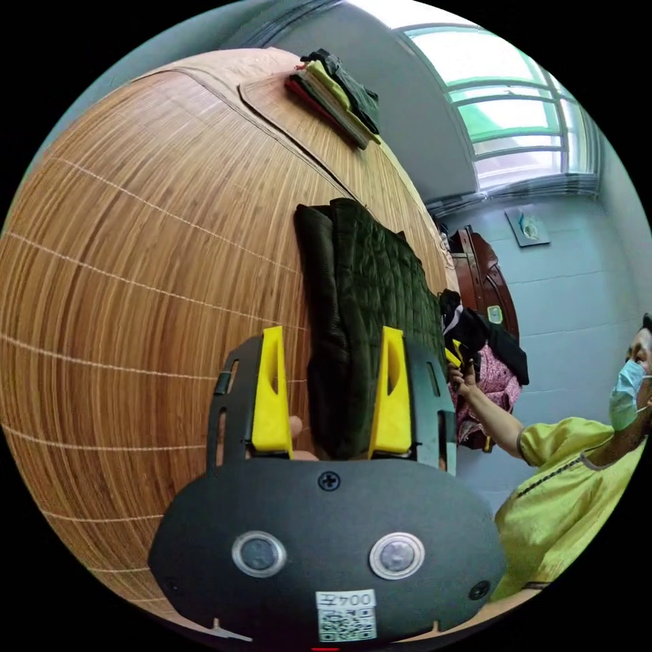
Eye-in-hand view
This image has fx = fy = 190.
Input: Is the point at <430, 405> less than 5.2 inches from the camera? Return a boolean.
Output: True
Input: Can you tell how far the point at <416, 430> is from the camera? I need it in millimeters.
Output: Approx. 64 millimeters.
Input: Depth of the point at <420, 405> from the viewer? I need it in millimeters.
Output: Approx. 72 millimeters.
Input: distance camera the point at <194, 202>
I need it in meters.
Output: Approx. 0.123 meters.
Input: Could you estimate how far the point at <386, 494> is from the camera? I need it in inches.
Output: Approx. 1.6 inches.
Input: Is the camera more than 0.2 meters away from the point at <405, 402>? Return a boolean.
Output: False
